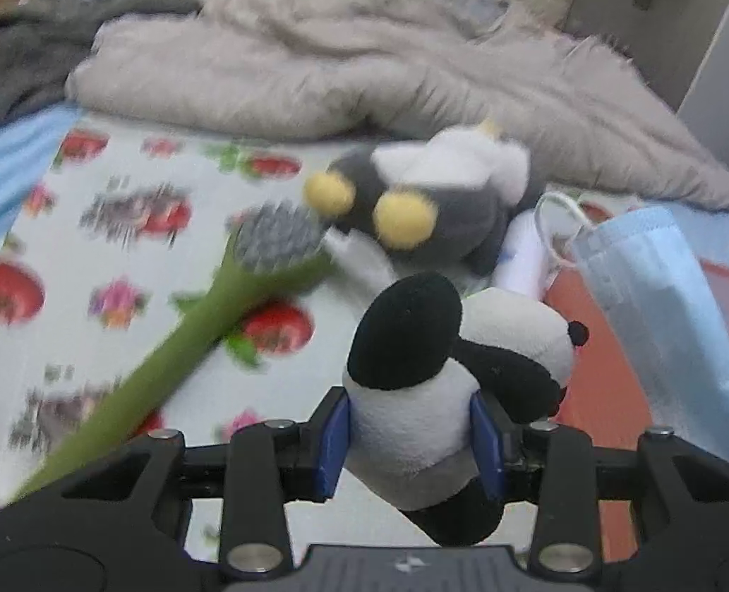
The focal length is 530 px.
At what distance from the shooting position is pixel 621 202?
83.5 centimetres

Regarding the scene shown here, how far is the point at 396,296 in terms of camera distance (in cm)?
14.6

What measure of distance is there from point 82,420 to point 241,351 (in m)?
0.150

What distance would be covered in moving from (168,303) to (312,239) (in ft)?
0.490

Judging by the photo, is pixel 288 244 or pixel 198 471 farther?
pixel 288 244

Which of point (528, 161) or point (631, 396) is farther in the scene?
point (528, 161)

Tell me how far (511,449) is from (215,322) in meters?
0.362

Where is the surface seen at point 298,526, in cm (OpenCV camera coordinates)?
(-4.7, 15.8, 33.7)

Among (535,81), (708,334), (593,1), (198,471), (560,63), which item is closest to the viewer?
(198,471)

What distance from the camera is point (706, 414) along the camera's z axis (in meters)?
0.173

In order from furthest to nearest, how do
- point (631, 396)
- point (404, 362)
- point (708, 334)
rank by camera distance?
point (631, 396) > point (708, 334) > point (404, 362)

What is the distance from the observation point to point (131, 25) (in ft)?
2.572

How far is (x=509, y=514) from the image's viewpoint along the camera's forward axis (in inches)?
14.56

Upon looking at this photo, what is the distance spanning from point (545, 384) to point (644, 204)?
83.7 centimetres

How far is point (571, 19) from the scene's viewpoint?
1.883m

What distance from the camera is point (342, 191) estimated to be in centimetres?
52.3

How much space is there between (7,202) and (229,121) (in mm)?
319

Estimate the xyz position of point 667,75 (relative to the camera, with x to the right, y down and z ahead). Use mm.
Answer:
(1258, -924, 1803)

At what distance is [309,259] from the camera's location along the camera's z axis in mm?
494

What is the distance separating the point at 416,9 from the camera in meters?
0.972

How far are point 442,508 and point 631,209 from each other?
0.826 metres

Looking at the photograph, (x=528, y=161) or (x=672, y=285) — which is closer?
(x=672, y=285)

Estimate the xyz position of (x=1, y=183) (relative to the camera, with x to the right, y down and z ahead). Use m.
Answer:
(-0.427, -0.124, 0.498)
